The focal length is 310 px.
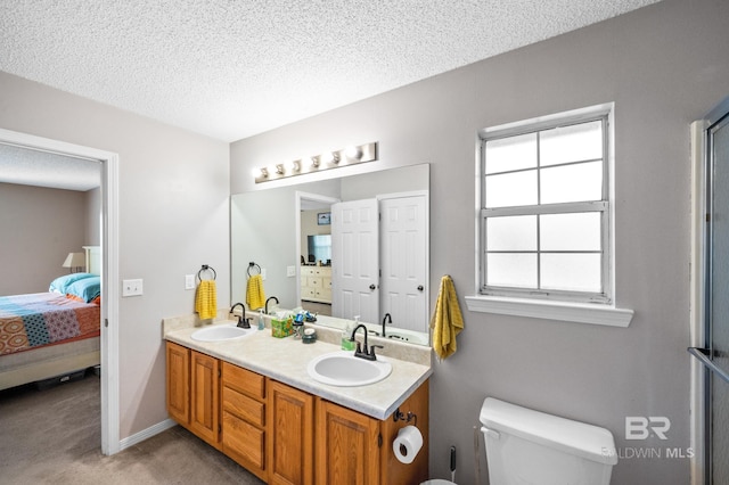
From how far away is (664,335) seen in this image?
1.25 meters

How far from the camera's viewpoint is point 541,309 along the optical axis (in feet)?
4.79

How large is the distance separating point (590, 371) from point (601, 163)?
964 mm

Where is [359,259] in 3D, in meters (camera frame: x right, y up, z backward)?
(-0.03, -0.11, -2.05)

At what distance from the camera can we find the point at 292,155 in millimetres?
2449

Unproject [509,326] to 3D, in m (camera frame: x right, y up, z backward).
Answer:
(0.73, -0.42, -1.56)

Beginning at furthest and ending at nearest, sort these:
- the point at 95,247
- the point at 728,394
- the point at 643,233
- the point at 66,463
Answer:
the point at 95,247, the point at 66,463, the point at 643,233, the point at 728,394

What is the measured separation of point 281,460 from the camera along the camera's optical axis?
169cm

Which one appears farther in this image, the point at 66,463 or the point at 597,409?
the point at 66,463

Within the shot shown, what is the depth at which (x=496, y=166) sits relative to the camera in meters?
1.74

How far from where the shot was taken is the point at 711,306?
1.14 metres

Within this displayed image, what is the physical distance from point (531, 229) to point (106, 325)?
2801 millimetres

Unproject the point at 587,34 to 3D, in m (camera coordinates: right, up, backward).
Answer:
(1.01, 0.94, -1.39)

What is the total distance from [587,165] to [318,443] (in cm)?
190

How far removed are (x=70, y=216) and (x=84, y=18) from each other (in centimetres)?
557

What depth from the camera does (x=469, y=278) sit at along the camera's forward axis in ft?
5.46

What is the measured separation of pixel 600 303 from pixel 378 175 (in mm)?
1338

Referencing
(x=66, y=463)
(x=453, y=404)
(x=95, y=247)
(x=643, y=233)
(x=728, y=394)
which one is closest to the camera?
(x=728, y=394)

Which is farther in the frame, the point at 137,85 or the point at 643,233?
the point at 137,85

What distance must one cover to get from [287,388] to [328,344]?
21.0 inches

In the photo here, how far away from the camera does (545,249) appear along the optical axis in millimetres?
1601

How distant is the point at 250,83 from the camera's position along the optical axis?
186 centimetres

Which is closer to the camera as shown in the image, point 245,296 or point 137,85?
point 137,85
